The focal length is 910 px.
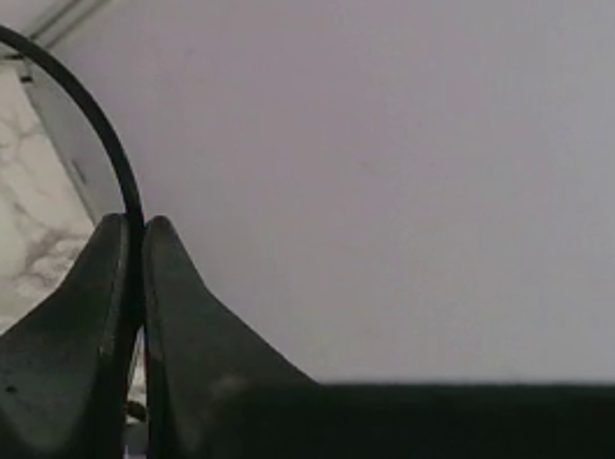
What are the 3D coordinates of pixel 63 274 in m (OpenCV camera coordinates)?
(-0.231, 0.044, 0.852)

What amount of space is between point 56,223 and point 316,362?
294 mm

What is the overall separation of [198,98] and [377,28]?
205mm

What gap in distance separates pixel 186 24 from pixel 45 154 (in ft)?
0.66

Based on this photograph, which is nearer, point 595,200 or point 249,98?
point 595,200

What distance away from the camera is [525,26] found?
2.635 feet

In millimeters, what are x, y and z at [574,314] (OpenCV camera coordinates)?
(222, 69, 838)

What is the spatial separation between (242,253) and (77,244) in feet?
0.57

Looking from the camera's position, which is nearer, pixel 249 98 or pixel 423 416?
pixel 423 416

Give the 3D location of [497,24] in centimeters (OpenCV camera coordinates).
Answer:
(16.3, -17.9, 81.1)

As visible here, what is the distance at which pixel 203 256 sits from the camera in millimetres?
977

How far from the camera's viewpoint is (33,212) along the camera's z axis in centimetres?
85.5

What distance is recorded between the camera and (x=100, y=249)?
12.3 cm

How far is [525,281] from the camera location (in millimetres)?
849

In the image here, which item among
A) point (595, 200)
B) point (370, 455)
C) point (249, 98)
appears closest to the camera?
point (370, 455)

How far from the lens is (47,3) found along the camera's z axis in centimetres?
95.2

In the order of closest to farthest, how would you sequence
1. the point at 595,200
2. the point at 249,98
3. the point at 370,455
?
the point at 370,455, the point at 595,200, the point at 249,98

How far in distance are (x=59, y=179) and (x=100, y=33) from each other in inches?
7.14

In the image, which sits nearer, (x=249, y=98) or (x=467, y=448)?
(x=467, y=448)

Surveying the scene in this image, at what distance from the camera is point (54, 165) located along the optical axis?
912 mm

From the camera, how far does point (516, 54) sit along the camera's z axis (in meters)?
0.81

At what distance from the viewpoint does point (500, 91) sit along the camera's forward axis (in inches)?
32.41

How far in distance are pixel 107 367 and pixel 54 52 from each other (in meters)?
0.98
